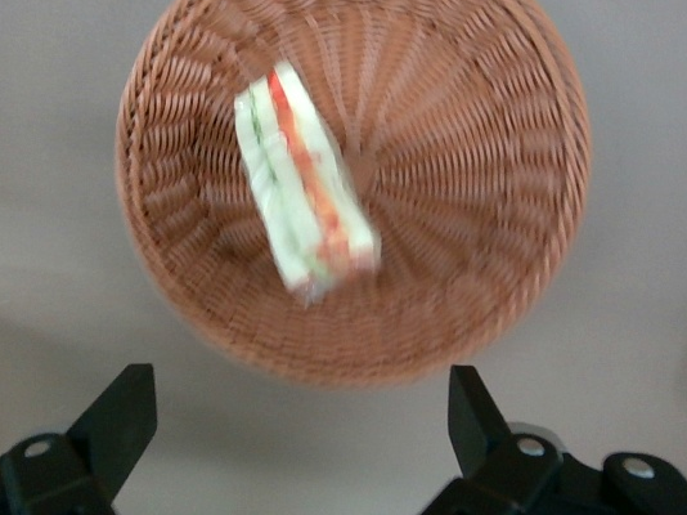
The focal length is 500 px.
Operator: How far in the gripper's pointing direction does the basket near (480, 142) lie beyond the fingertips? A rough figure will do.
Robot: about 0.19 metres
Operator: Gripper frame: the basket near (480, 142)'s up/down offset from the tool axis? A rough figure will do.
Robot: up by 0.07 metres
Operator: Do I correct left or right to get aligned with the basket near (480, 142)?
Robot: right
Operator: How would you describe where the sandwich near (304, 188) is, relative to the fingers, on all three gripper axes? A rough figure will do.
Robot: left by 0.01 metres, up by 0.05 metres, forward by 0.11 metres
